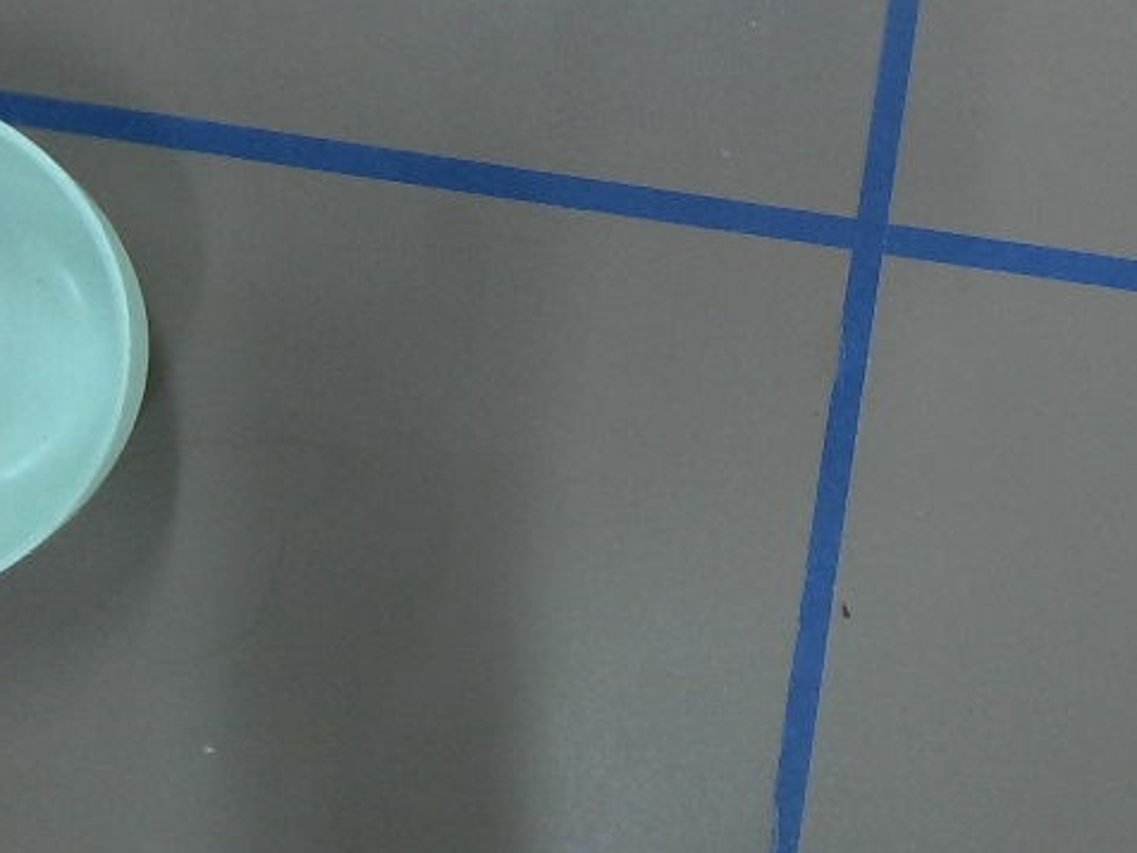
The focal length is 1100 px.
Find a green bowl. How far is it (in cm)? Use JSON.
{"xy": [22, 292], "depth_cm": 33.1}
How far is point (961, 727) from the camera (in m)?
0.351
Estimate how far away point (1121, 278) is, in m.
0.353
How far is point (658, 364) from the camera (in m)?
0.347
